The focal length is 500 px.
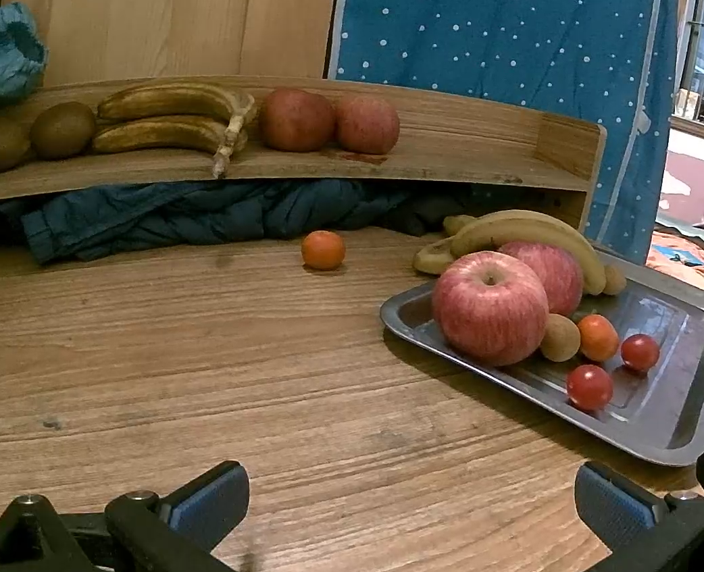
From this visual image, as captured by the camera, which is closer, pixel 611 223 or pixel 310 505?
pixel 310 505

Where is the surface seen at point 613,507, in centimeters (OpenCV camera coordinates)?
(6.0, 5.1, 9.8)

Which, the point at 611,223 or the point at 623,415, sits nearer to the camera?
the point at 623,415

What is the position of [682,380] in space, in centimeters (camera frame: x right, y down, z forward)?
(21.4, 5.7, 27.5)

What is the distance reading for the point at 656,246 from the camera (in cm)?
179.6

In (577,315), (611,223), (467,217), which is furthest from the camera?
(611,223)

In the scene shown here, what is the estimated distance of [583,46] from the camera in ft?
1.846

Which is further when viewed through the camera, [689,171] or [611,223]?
[689,171]

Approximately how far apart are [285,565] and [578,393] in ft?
0.551

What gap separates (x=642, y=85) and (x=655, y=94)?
1.01 inches

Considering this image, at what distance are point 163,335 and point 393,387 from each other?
0.438 feet

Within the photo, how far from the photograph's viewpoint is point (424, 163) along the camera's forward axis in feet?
1.572

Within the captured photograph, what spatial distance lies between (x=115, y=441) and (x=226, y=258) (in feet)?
0.697

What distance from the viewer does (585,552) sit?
0.155 meters

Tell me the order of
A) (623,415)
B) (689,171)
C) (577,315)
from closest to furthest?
(623,415) → (577,315) → (689,171)

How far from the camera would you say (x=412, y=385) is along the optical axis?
0.252 m

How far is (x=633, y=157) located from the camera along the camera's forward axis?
2.044ft

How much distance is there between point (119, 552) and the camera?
8.1cm

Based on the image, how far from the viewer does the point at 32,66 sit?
0.344 meters

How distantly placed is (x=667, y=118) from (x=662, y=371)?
49.4cm

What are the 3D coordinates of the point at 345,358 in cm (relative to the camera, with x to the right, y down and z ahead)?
(-0.4, 3.9, 27.1)

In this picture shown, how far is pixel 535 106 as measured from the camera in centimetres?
60.6

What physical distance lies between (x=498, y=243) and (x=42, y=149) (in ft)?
1.272
